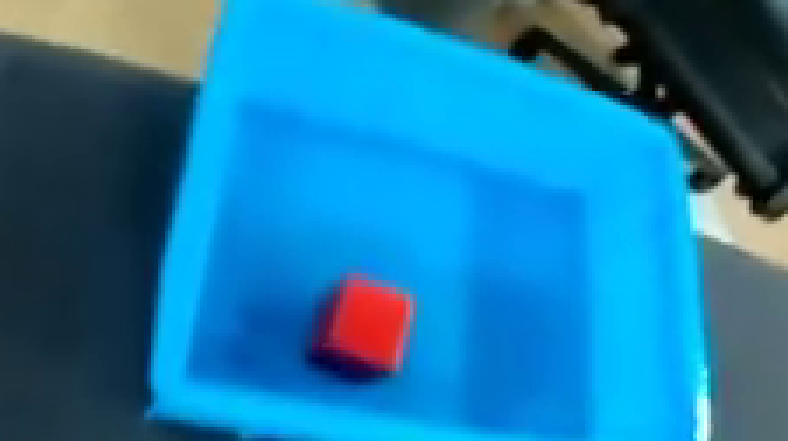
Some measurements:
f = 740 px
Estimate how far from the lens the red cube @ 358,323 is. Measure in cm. about 28.2 cm
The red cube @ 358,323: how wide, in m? about 0.038 m
